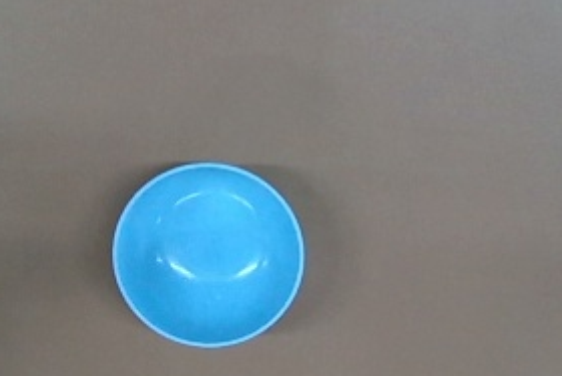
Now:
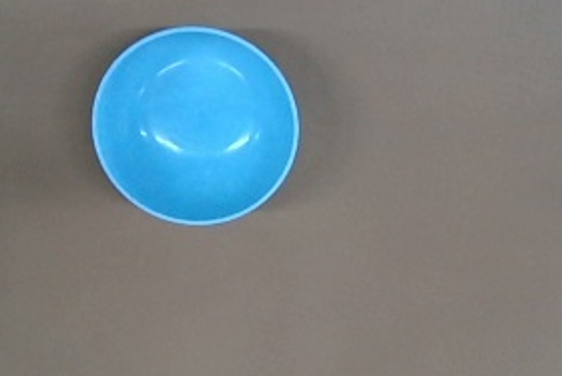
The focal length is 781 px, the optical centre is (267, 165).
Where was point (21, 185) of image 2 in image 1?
[40, 307]
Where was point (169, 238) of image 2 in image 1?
[179, 360]
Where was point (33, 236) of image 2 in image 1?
[48, 356]
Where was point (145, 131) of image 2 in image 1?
[161, 258]
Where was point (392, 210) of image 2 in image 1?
[391, 335]
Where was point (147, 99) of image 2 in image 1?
[164, 228]
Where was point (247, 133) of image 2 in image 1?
[256, 260]
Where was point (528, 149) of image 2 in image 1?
[519, 278]
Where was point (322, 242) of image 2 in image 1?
[325, 365]
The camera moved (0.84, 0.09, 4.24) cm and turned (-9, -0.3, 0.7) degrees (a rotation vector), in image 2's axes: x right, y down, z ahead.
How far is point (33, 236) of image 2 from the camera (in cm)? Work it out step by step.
Same point in image 1: (48, 356)
Lens distortion: small
Corrected for the turn = (48, 356) rotated by (9, 0.3, -0.7) degrees = (59, 232)
Disparity in x = 59 - 33 = 26 px
Pixels from centre = 59 - 267 = -208 px
Depth = (focal length * move right - pixels from centre * move ahead) / disparity = (781 * 0.84 - (-208) * 4.24) / 26 = (656.04 - (-881.92)) / 26 = 1537.96 / 26 = 59.2 cm
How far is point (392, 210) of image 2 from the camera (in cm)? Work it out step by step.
Same point in image 1: (391, 335)
Lens distortion: small
Corrected for the turn = (391, 335) rotated by (9, 0.3, -0.7) degrees = (394, 208)
Disparity in x = 394 - 392 = 2 px, too small to triangulate
Depth: about 58.7 cm
